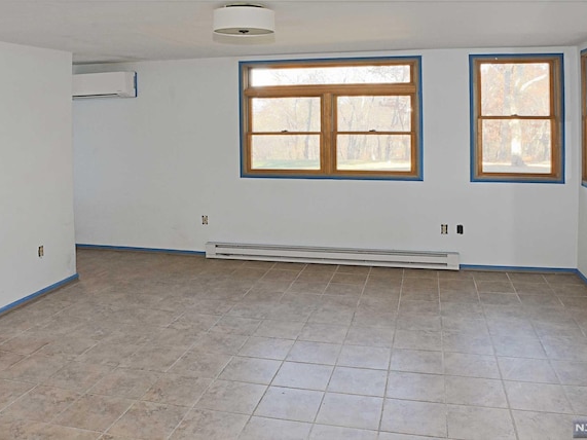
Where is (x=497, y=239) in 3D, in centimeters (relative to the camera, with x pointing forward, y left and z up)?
(608, -201, -19)

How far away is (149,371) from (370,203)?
336 cm

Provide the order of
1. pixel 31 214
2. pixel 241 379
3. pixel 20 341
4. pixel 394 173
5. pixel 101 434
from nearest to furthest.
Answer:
1. pixel 101 434
2. pixel 241 379
3. pixel 20 341
4. pixel 31 214
5. pixel 394 173

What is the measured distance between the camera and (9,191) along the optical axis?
192 inches

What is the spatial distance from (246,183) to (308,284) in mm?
1591

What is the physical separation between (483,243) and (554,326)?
1803 mm

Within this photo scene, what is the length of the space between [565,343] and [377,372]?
4.49ft

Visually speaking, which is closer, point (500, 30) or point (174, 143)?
point (500, 30)

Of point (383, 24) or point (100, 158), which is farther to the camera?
point (100, 158)

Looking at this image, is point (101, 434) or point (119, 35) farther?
point (119, 35)

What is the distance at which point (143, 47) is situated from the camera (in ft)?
18.5

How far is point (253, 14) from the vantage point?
3673 millimetres

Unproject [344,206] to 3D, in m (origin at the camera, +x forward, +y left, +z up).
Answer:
(6.44, -0.54, 0.15)

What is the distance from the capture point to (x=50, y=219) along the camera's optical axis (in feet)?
17.7

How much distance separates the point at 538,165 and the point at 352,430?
4019mm

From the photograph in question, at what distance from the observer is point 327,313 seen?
479cm

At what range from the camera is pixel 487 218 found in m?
6.09

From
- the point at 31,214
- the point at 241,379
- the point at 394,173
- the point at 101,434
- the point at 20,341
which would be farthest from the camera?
the point at 394,173

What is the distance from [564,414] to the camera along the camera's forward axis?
3035 mm

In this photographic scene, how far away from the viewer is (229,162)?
6.74 meters

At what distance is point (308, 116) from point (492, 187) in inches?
79.5

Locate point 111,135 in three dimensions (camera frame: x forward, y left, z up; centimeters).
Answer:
(710, 211, 98)

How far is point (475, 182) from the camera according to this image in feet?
19.9
